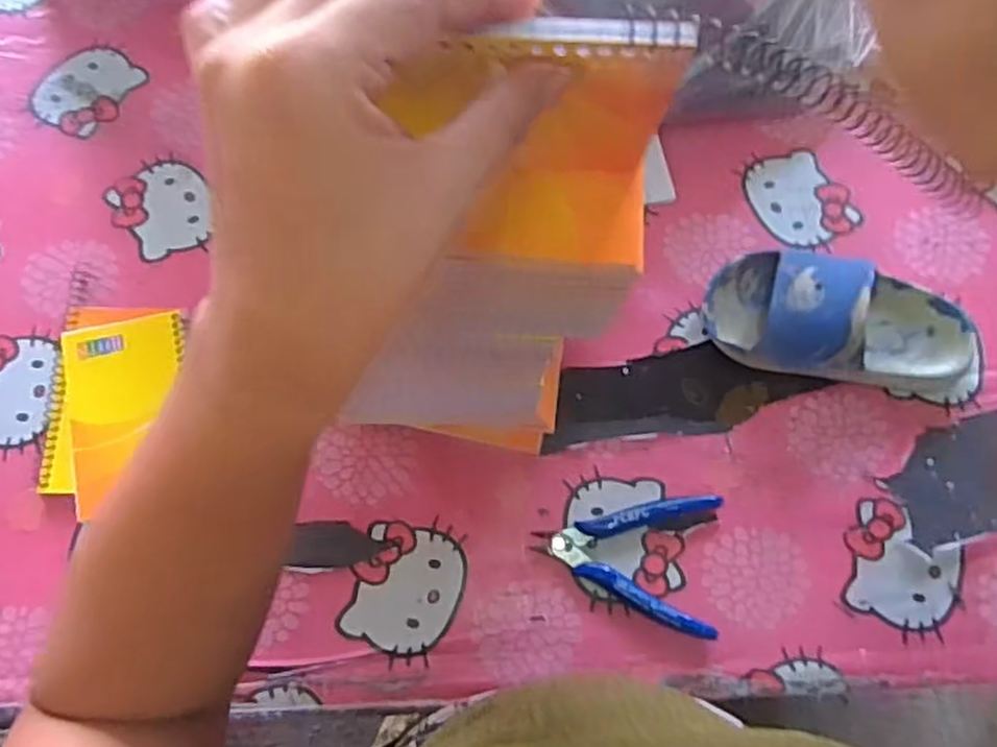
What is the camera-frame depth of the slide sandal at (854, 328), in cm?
52.5
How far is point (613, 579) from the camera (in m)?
0.487
